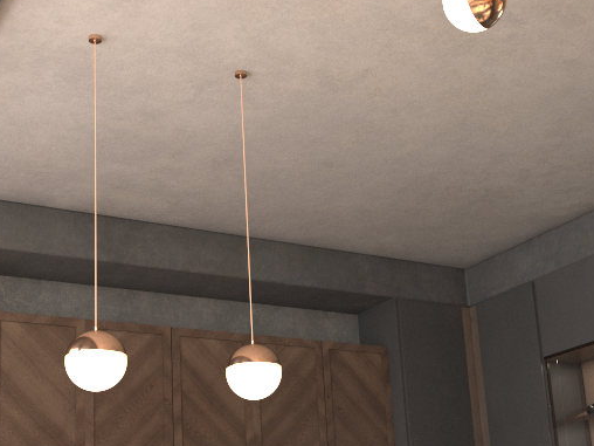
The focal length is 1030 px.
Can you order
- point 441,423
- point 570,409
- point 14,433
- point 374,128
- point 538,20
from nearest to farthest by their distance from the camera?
point 538,20 < point 374,128 < point 14,433 < point 570,409 < point 441,423

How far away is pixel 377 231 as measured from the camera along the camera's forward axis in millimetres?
6999

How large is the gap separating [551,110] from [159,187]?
2274 mm

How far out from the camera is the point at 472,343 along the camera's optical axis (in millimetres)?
7651

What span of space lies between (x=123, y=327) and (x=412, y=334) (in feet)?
7.02

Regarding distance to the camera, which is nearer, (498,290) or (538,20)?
(538,20)

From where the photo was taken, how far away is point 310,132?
5534 mm

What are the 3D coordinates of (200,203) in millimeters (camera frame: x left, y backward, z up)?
(587, -6374, 117)

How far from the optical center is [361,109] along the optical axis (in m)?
5.31

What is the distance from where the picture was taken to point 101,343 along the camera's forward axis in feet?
13.0

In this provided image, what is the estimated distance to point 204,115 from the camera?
208 inches

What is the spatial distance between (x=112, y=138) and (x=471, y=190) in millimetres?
2245

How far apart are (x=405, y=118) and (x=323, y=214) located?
1.38m

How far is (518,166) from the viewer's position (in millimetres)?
6091

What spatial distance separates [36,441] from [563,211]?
11.9ft

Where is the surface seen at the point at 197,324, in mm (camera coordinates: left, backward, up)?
(687, -7100, -701)

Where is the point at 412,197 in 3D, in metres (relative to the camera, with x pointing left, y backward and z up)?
(-0.72, -6.46, 0.16)

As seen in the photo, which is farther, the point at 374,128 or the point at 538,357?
the point at 538,357

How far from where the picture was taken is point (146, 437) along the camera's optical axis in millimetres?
6272

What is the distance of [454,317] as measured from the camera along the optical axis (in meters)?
7.64

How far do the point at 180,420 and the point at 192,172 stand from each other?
62.8 inches

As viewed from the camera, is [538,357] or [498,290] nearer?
[538,357]

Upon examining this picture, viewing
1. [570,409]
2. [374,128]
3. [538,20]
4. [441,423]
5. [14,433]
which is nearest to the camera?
[538,20]
